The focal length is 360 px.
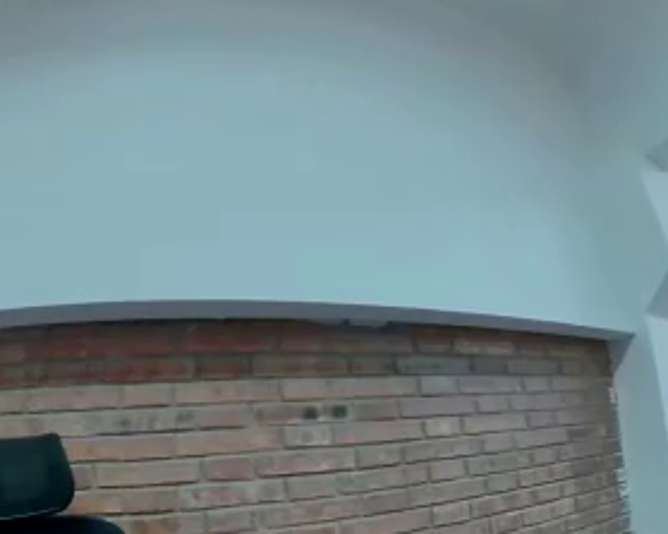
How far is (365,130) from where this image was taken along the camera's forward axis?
1152mm

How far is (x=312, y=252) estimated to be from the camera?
902mm

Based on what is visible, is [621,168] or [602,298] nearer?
[602,298]

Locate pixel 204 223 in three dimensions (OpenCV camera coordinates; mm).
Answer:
(-298, -107, 886)

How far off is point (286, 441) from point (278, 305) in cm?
32.2

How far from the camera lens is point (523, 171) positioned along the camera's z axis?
127.1 cm

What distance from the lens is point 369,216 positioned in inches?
39.02

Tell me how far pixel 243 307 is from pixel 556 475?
1.053 metres

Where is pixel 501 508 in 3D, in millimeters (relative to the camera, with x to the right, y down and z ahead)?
(464, 659, 781)

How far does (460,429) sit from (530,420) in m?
0.267

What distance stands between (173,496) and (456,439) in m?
0.738

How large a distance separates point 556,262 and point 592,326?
0.826 feet

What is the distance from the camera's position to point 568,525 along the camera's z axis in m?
0.779

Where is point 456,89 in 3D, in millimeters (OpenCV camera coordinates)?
(436, -712, 1405)

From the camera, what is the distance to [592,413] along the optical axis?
1.007 metres

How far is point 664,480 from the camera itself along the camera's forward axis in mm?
764

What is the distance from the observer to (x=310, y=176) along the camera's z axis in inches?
39.94

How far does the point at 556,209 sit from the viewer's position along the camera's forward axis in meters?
1.227

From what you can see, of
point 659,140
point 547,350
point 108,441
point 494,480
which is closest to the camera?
point 108,441

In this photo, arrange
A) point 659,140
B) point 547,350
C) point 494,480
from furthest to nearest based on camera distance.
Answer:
point 659,140 > point 547,350 > point 494,480

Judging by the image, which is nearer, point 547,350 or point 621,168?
point 547,350

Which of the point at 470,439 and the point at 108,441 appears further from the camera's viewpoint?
the point at 470,439

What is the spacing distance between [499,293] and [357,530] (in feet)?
2.471
